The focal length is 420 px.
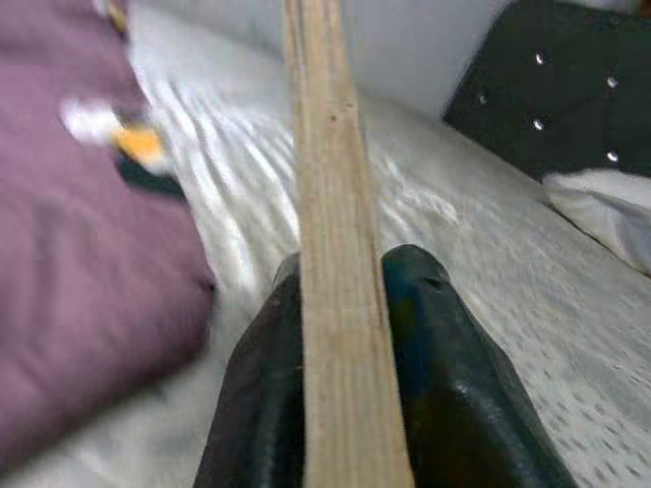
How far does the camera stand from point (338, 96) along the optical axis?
74mm

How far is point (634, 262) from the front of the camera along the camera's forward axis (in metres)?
0.728

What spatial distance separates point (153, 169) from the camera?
0.239 metres

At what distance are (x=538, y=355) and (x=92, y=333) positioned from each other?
0.980ft

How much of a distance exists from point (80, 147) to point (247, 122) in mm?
281

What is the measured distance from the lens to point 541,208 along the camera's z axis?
29.30 inches

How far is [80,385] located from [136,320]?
0.025 meters

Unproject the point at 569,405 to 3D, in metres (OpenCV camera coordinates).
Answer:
(0.157, 0.104, 0.267)

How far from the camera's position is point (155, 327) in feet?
0.455

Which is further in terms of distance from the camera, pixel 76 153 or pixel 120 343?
pixel 76 153

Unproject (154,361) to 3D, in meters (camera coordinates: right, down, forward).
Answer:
(-0.058, 0.039, 0.138)

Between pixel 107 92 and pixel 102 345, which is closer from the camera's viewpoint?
pixel 102 345

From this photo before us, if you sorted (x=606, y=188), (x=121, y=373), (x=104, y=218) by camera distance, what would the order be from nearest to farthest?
(x=121, y=373), (x=104, y=218), (x=606, y=188)

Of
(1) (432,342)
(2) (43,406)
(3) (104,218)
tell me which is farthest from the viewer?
(3) (104,218)

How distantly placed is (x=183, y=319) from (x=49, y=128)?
0.147m

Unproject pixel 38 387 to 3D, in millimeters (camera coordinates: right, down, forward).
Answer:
(-76, 37, 107)

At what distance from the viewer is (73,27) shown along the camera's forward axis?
342 mm

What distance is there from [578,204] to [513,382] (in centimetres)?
104.6

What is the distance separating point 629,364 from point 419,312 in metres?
0.390

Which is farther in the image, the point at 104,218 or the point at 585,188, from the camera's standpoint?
the point at 585,188

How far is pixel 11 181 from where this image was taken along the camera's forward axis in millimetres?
167

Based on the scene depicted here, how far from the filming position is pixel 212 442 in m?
0.061

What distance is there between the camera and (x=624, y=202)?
2.834 ft
